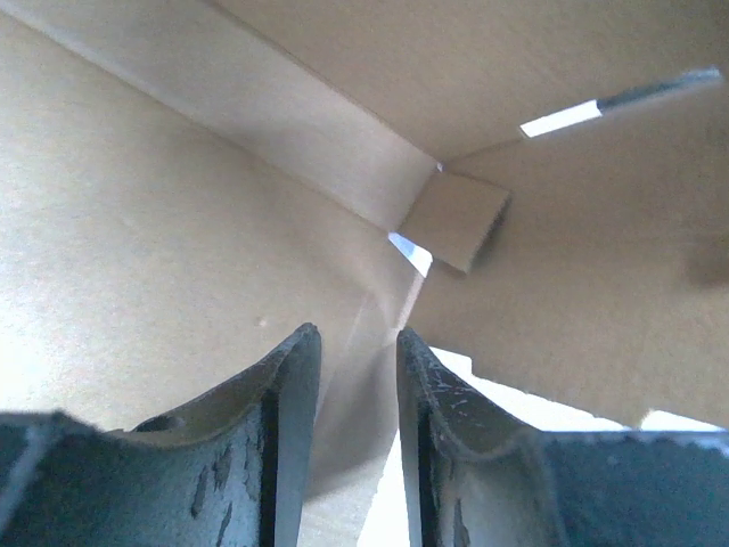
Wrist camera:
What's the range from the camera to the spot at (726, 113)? About 9 centimetres
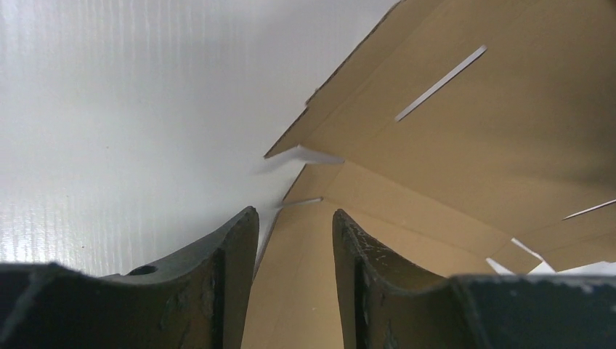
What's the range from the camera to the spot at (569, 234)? About 26 centimetres
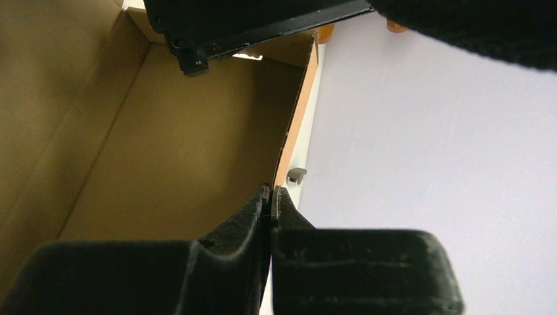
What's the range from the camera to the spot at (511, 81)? About 55 centimetres
